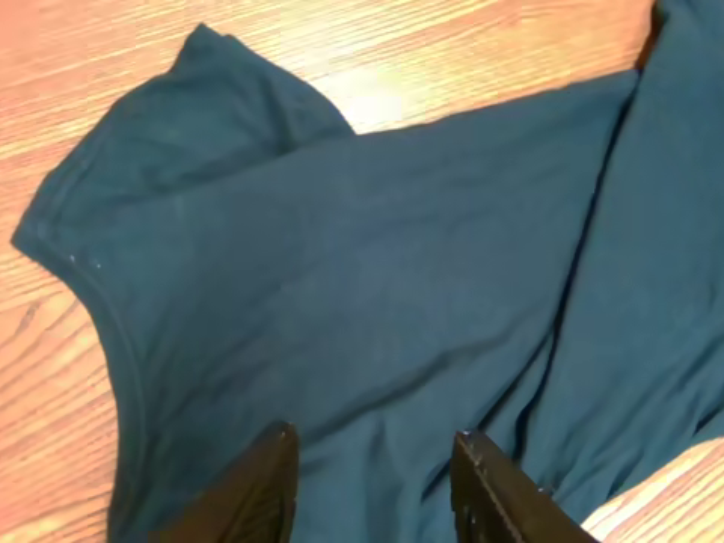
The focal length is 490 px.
I need to know whether the cloth @ (549, 270) is less than 60cm from the hand's fingertips. Answer yes or no.
yes
